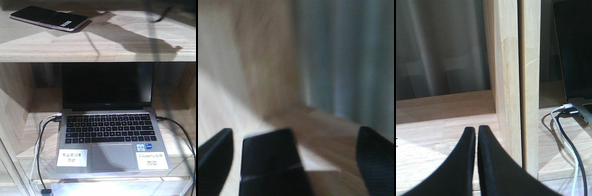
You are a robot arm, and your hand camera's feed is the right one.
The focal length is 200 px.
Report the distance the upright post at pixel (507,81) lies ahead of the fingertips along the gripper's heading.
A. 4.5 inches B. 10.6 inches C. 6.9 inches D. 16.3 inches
A. 4.5 inches
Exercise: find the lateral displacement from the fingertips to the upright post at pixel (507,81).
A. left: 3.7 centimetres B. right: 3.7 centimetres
B. right: 3.7 centimetres
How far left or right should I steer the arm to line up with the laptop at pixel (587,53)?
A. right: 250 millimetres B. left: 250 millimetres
A. right: 250 millimetres
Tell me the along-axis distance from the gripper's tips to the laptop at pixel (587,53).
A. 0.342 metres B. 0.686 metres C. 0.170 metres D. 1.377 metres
A. 0.342 metres
